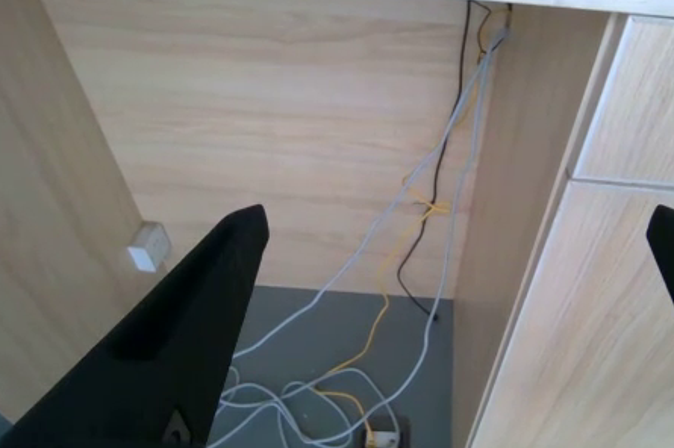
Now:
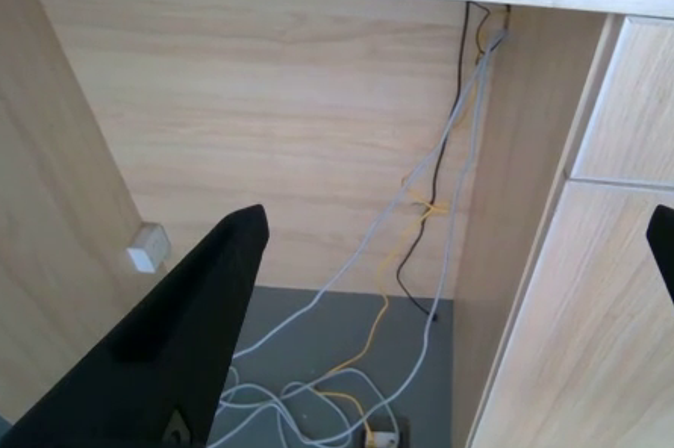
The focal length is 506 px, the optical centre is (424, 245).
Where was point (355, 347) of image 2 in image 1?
[355, 346]
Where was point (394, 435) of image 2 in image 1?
[395, 434]
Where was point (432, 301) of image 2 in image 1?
[433, 301]
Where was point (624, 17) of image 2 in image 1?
[627, 16]
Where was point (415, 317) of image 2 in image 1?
[416, 317]
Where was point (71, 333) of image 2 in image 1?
[72, 332]
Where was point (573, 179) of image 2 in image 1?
[575, 179]
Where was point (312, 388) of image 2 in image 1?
[313, 387]
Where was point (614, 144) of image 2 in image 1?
[616, 144]
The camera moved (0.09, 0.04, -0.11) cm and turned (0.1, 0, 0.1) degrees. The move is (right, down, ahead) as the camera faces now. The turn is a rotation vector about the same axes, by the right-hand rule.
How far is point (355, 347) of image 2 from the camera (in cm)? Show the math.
In image 1: (355, 346)
Lens distortion: small
With the camera's turn undone = (355, 346) rotated by (-0.1, 0, -0.1) degrees = (355, 347)
Parallax in x = 355 - 355 = 0 px, too small to triangulate
Depth ~ 124.7 cm
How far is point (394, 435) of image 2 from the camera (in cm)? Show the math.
In image 1: (395, 434)
Lens distortion: small
With the camera's turn undone = (395, 434) rotated by (-0.1, 0, -0.1) degrees = (395, 435)
Parallax in x = 395 - 394 = 1 px, too small to triangulate
Depth ~ 111.3 cm
